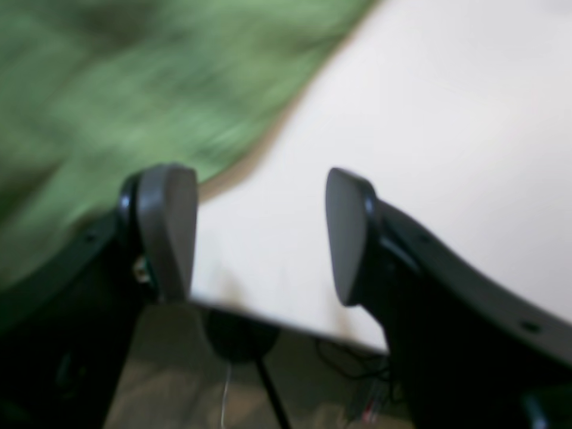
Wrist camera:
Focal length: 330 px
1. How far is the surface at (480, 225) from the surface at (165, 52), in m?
Roughly 0.203 metres
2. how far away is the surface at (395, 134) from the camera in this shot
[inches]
Roughly 7.2 inches
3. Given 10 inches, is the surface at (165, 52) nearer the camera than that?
Yes
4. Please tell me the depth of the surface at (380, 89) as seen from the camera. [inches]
Roughly 6.9 inches
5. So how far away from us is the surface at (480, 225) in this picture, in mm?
Roughly 212 millimetres
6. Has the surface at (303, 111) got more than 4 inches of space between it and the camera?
Yes
